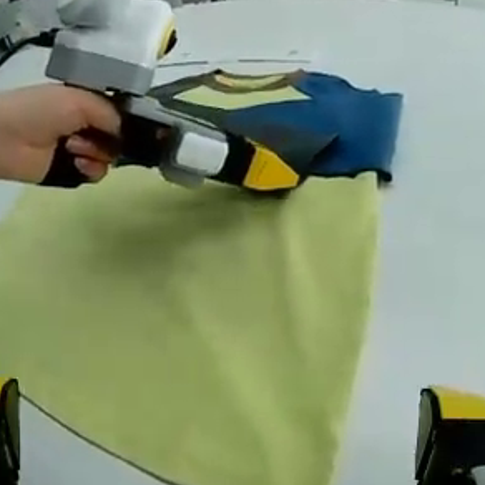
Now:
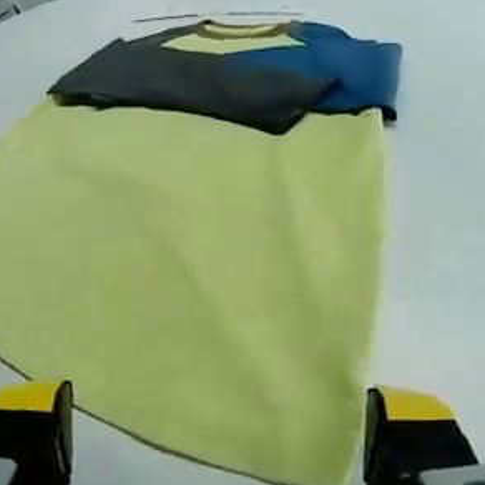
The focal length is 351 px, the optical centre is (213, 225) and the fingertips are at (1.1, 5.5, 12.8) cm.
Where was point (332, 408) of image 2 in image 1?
[314, 449]
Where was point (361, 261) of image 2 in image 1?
[349, 321]
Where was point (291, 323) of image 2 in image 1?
[282, 373]
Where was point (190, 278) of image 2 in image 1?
[193, 333]
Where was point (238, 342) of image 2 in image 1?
[234, 392]
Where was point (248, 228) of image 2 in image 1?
[246, 290]
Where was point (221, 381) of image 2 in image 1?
[218, 424]
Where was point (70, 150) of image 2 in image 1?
[87, 207]
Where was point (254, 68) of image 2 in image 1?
[259, 126]
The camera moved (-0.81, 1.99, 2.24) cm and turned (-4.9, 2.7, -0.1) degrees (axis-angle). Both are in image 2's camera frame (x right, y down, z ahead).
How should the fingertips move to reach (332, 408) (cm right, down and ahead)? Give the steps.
Same point in image 1: (314, 449)
Lens distortion: large, but it has little effect on this depth
Without the rotation = (314, 449) rotated by (4.9, -2.7, 0.1) degrees = (292, 407)
Parallax in x = 292 - 332 = -40 px
Pixels from centre = 292 - 213 = 79 px
Depth = (focal length × move right - pixels from centre × move ahead) / parallax = (351 × (-0.81) - 79 × 2.24) / (-40) = (-284.31 - 176.96) / (-40) = -461.27 / (-40) = 11.5 cm
Right of the camera ≈ 4.5 cm
Down from the camera ≈ 7.0 cm
Offset = (right, down, depth) - fingertips = (4.5, 7.0, 11.5) - (1.1, 5.5, 12.8) = (3.4, 1.5, -1.3) cm
If I closed now, would that point be between the fingertips? maybe
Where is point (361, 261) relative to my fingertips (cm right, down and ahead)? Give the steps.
Same point in image 1: (349, 321)
Lens distortion: large, but it has little effect on this depth
Without the rotation = (349, 321) rotated by (4.9, -2.7, 0.1) degrees = (328, 288)
Parallax in x = 328 - 361 = -33 px
Pixels from centre = 328 - 213 = 115 px
Depth = (focal length × move right - pixels from centre × move ahead) / parallax = (351 × (-0.81) - 115 × 2.24) / (-33) = (-284.31 - 257.6) / (-33) = -541.91 / (-33) = 16.4 cm
Right of the camera ≈ 7.4 cm
Down from the camera ≈ 1.8 cm
Offset = (right, down, depth) - fingertips = (7.4, 1.8, 16.4) - (1.1, 5.5, 12.8) = (6.3, -3.7, 3.6) cm
If I closed now, would that point be between the fingertips? no
